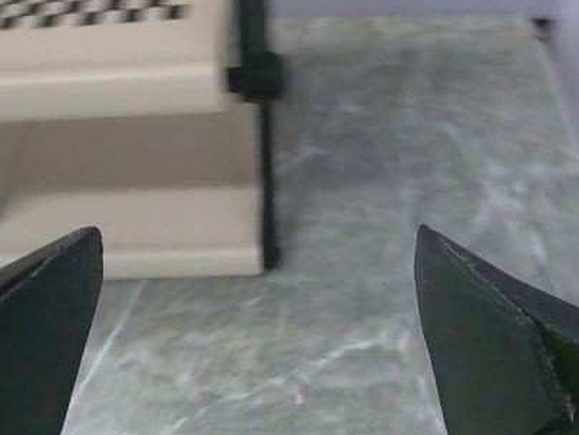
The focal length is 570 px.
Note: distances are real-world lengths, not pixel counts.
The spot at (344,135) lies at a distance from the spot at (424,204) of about 0.103 m.
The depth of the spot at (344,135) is 0.543 m.
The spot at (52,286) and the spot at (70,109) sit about 0.193 m from each other.
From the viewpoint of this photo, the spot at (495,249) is 0.478 m away.
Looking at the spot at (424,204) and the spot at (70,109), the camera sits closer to the spot at (70,109).
